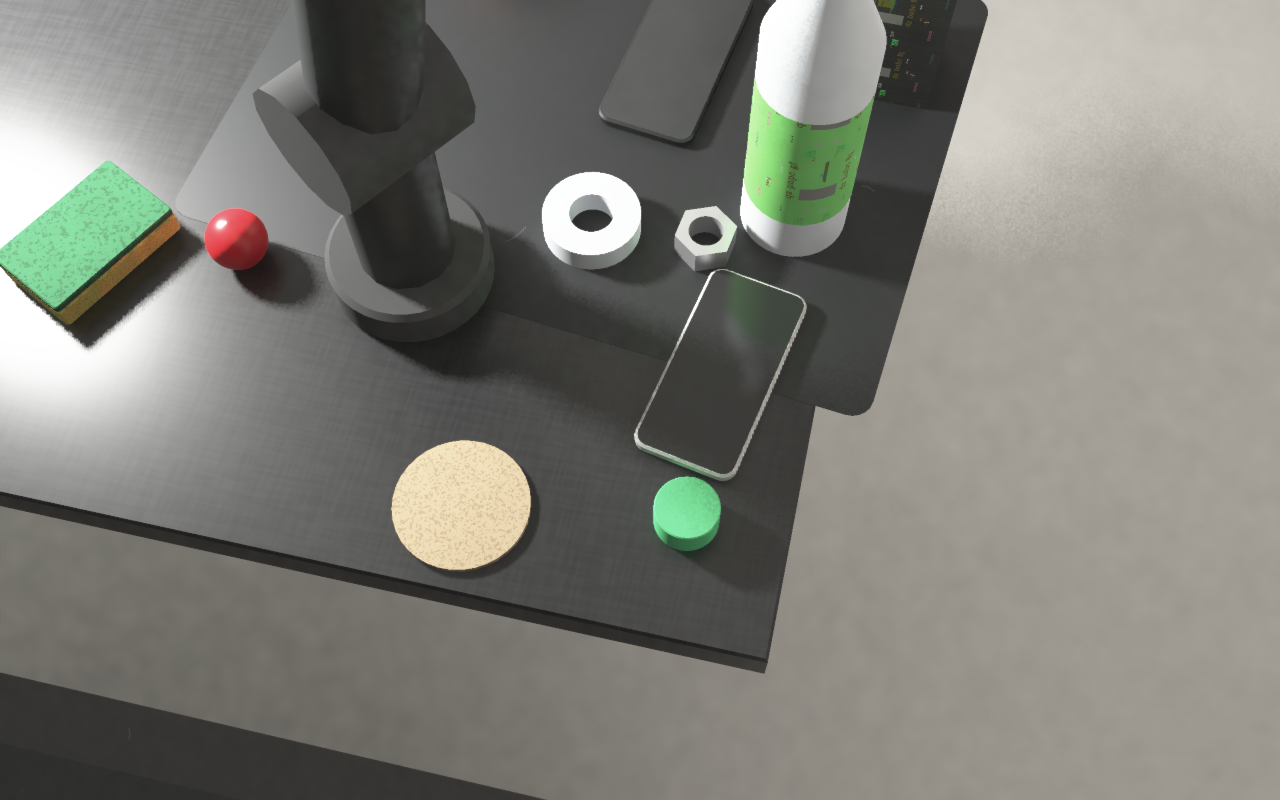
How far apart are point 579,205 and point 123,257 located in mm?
320

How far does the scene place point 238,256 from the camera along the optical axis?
927 millimetres

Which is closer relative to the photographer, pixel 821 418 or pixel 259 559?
pixel 259 559

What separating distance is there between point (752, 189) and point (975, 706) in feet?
2.868

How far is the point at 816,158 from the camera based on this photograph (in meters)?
0.855

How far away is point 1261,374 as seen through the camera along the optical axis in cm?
175.6

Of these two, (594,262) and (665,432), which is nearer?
(665,432)

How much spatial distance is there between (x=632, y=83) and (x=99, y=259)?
1.324 feet

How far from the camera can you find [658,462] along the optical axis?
0.890 m

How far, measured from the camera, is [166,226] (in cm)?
95.6

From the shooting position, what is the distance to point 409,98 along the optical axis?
0.738 metres

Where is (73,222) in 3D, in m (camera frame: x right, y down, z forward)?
(-0.397, -0.124, 0.945)

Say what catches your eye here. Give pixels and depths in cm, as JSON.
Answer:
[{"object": "sponge", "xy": [87, 241], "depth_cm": 93.8}]

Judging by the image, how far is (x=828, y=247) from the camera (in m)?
0.963

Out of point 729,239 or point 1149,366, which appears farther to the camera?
point 1149,366

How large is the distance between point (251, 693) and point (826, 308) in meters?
0.954

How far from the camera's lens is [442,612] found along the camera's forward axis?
5.310 feet

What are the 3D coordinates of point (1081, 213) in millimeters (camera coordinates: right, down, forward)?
(611, -258, 1868)
